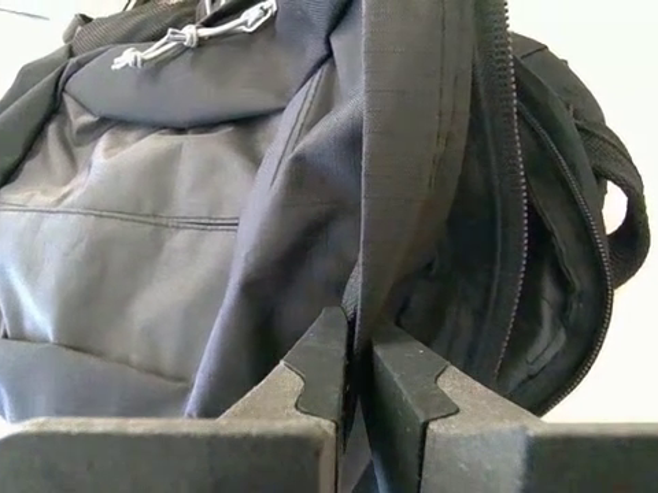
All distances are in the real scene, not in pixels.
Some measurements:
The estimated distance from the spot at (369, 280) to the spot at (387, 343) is 1.3 centimetres.
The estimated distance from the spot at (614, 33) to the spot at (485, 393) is 29.2 centimetres.
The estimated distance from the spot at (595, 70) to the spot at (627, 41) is 2.3 centimetres.
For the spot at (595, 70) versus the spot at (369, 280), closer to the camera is the spot at (369, 280).
